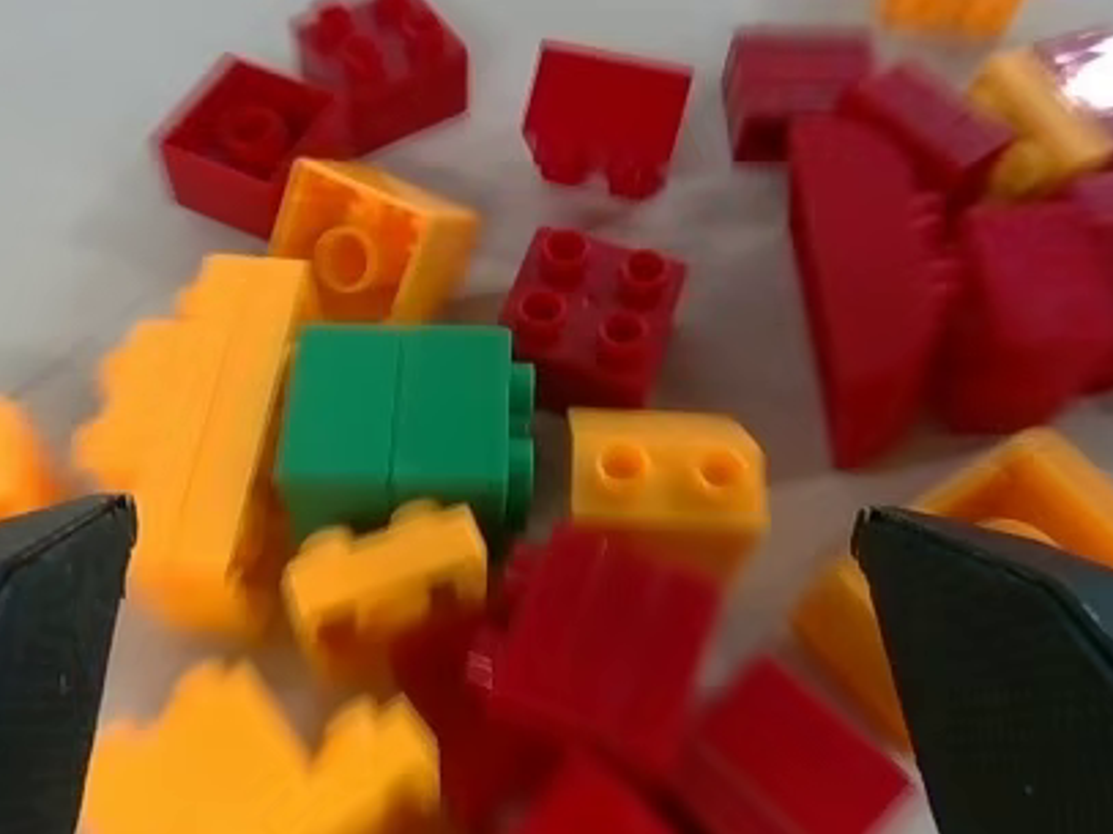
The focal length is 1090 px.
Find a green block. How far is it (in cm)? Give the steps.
Location: (400, 414)
Opposite edges: (283, 432), (529, 432)
Apparent span = 529 − 283 = 246 px
Actual span ≈ 4.0 cm
Depth = focal length × actual span / apparent span = 1090 × 4.0 / 246 = 17.7 cm
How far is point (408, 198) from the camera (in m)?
0.207
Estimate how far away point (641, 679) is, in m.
0.151
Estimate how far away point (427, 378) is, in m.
0.177
